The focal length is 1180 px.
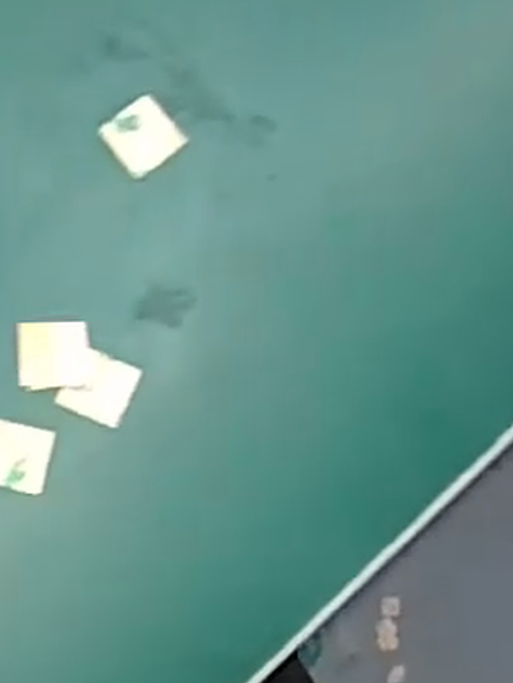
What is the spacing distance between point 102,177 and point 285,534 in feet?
2.58

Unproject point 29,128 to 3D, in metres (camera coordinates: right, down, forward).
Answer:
(-0.055, -0.051, 0.291)

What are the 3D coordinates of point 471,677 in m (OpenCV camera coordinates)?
(0.189, 0.292, 1.026)

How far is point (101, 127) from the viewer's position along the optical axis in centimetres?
29.3

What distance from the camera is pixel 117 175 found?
0.958ft

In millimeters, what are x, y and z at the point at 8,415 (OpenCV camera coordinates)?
(-58, 17, 274)

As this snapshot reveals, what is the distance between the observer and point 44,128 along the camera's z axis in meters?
0.29

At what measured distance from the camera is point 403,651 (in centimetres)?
101.5

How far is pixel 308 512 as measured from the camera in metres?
1.04

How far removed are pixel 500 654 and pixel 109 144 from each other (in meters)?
0.84

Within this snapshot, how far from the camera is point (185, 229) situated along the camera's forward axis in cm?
29.6

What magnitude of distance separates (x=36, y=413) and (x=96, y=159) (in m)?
0.06

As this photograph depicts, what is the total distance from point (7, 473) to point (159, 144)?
88 mm

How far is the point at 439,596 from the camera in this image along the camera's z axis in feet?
3.35

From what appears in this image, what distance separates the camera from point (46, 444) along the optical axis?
27.3cm

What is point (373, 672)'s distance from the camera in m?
1.01
